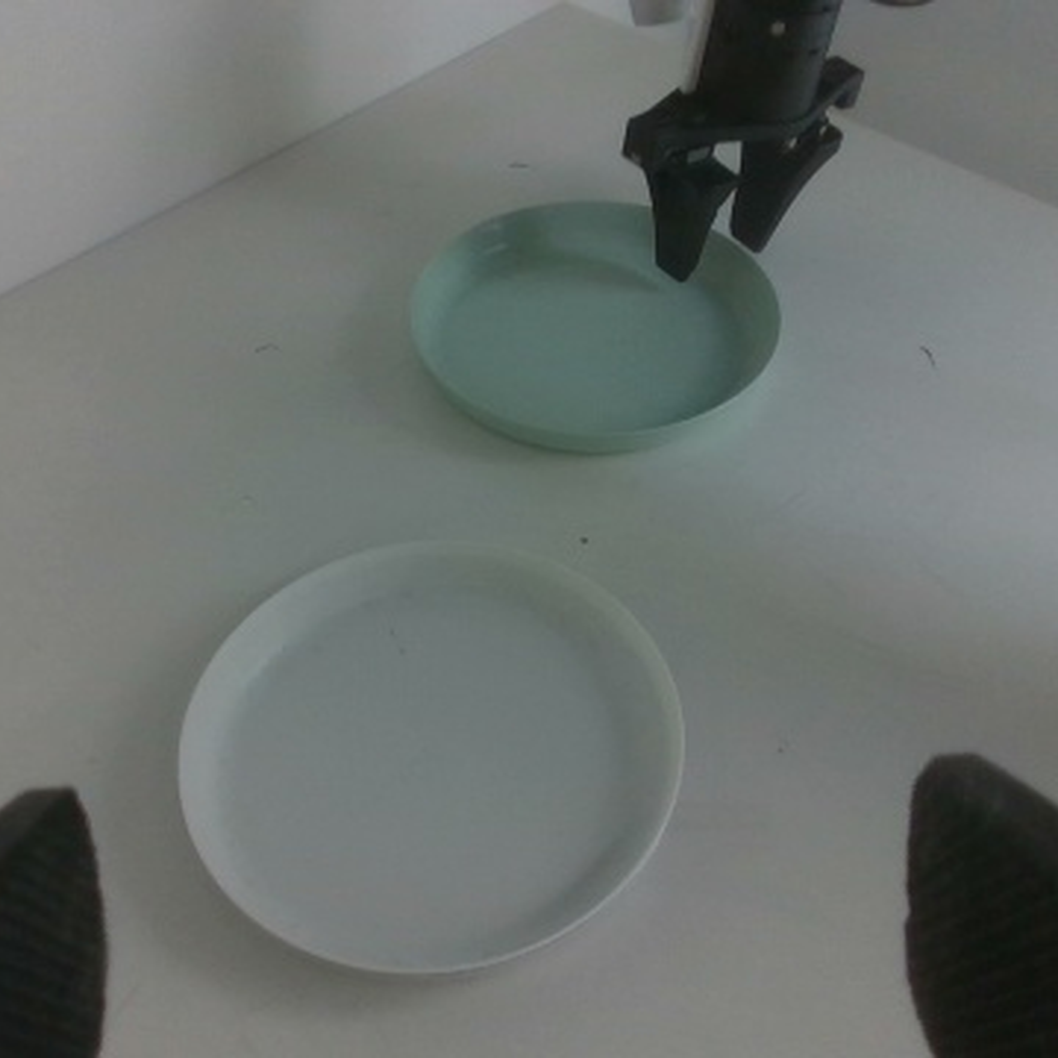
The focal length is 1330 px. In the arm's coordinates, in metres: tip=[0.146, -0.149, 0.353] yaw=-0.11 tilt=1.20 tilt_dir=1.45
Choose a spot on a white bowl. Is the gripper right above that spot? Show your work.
White bowl: pixel (424, 756)
Where the gripper would land: below the picture
Error right in the picture ≈ -0.027 m
Error up in the picture ≈ 0.250 m
Picture right, in the arm's axes = (cos(yaw), sin(yaw)) = (cos(-0.11), sin(-0.11)) = (0.994, -0.110)
Picture up, in the arm's axes = (-sin(yaw), cos(yaw)) = (0.110, 0.994)
Move = error right * picture right + error up * picture up = -0.027 * (0.994, -0.110) + 0.250 * (0.110, 0.994) = (0.001, 0.251) m
Goal = tip + move = (0.146, -0.149) + (0.001, 0.251) = (0.147, 0.102) m
Distance to move = sqrt(0.001^2 + 0.251^2) = 0.251 m
Lined up (within 0.02 m)? 0.251 >= 0.02, so no
